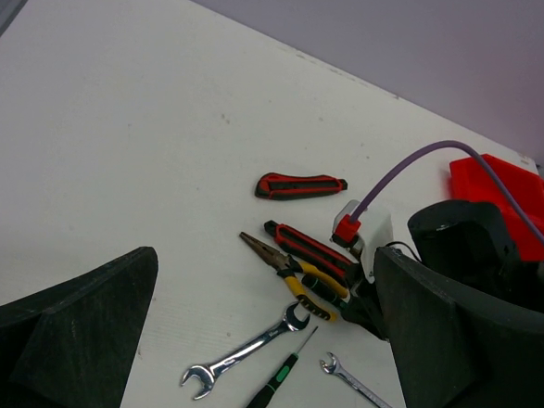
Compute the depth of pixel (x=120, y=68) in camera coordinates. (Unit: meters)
0.517 m
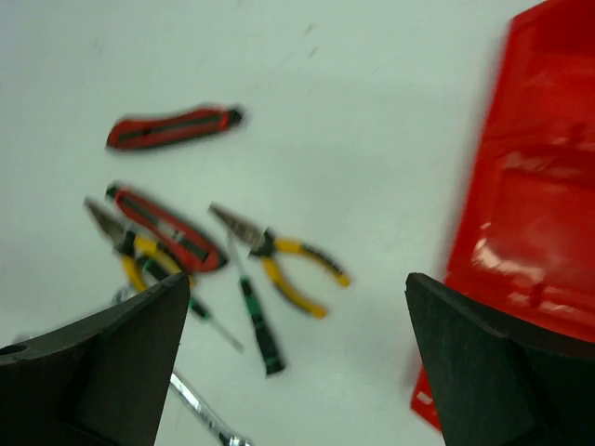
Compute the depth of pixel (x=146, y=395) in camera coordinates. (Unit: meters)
0.107 m
